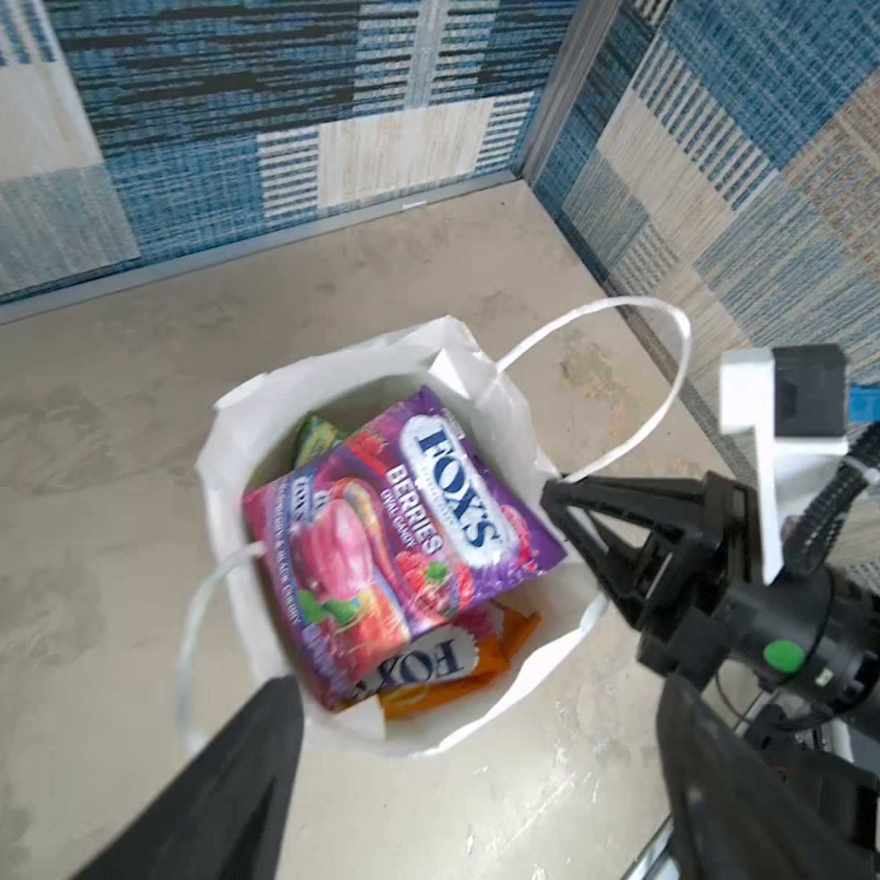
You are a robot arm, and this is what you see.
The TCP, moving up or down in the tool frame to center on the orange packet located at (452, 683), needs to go 19.3 centimetres down.
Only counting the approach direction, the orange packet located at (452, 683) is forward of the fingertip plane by 15.2 centimetres.
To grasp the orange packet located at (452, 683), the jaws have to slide left.
